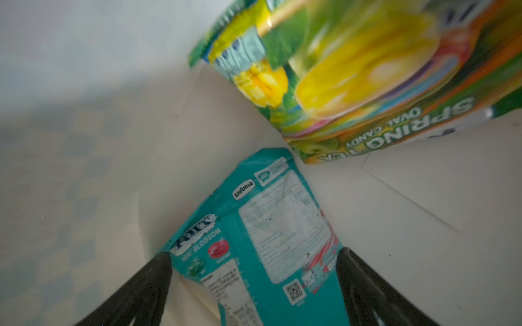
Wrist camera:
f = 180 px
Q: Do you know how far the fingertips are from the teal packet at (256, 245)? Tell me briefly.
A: About 4.7 centimetres straight-line.
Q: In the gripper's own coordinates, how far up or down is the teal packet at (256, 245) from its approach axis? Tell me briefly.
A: The gripper should go 3.2 centimetres down.
